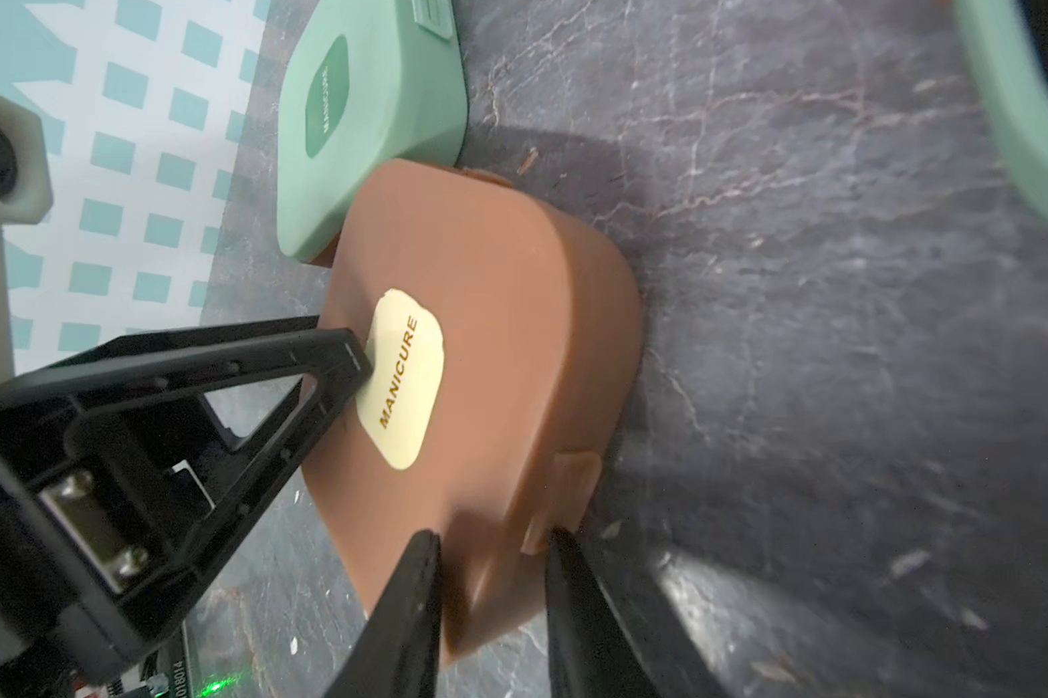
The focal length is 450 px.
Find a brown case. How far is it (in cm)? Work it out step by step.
Position in the image: (522, 280)
Edges: (392, 570), (527, 196)
Size in pixels = √((527 - 392)² + (570 - 196)²) = 398 px
Actual size ≈ 9.0 cm
Distance = focal length · actual size / size in pixels = 450 · 9.0 / 398 = 10.2 cm
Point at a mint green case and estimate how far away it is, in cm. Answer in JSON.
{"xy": [375, 87], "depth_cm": 15.3}
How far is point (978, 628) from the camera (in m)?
0.060
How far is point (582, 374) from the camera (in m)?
0.089
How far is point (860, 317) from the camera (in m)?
0.073
